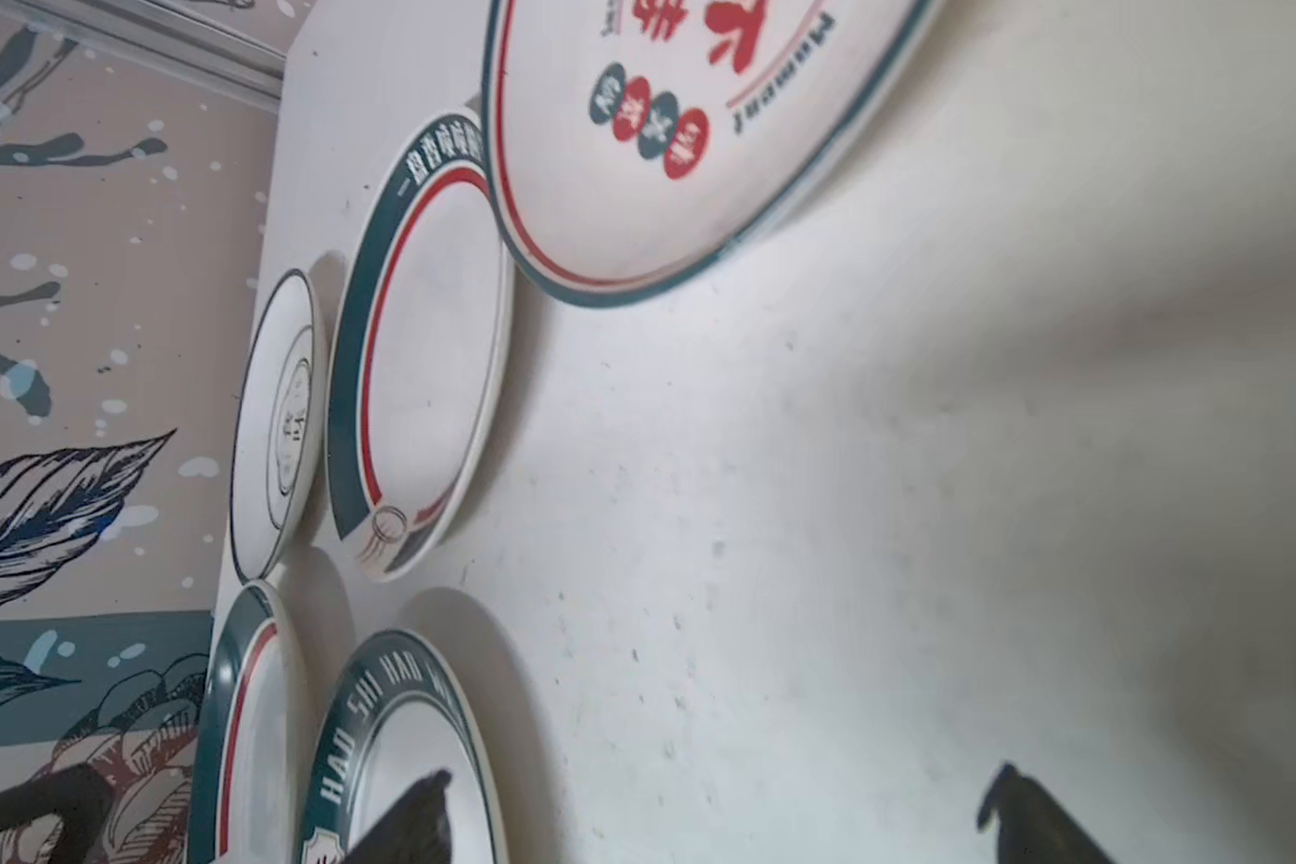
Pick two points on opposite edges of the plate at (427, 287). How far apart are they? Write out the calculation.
Actual size ≈ 17.7 cm
Edge pixels: (376, 579), (466, 113)
Size in the image = √((466 - 376)² + (579 - 113)²) = 475 px
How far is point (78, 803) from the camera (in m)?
0.217
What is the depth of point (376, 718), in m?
0.293
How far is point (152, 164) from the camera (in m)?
0.634
